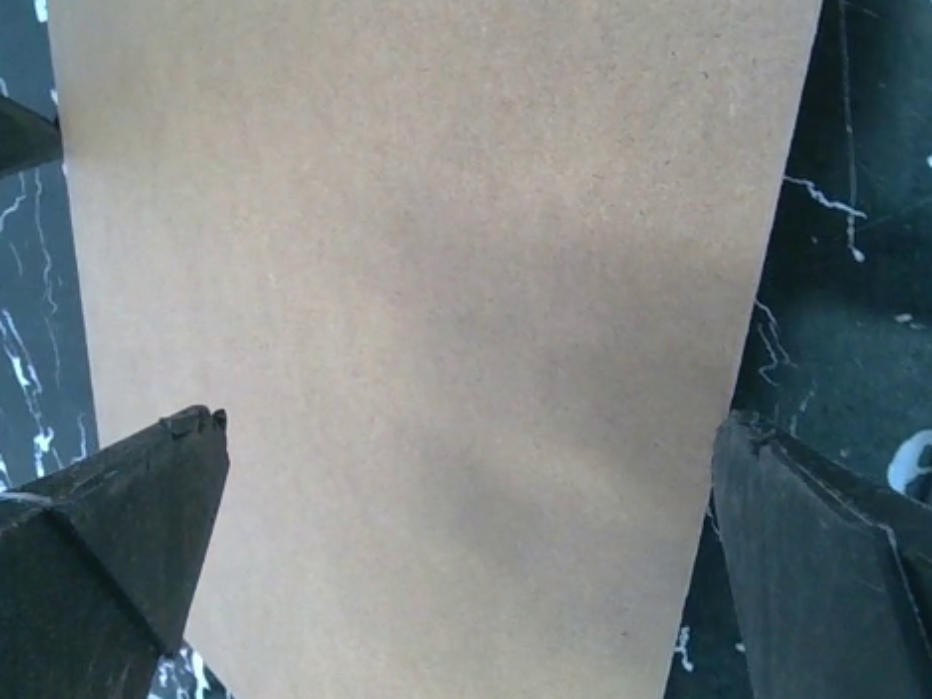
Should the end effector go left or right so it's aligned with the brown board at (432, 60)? left
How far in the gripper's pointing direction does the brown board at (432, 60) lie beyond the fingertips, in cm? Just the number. 12.4
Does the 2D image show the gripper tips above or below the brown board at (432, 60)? below
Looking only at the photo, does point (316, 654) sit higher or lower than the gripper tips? lower
